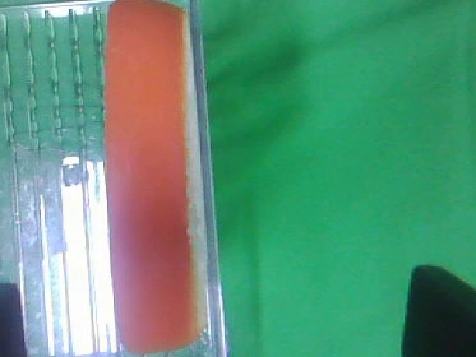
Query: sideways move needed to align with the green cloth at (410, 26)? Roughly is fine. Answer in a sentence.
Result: The side offset from the fingertips to the green cloth at (410, 26) works out to 0.10 m right.
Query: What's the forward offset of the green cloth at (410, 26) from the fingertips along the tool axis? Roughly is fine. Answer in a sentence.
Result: The gripper's remaining advance to be level with the green cloth at (410, 26) is 0.18 m.
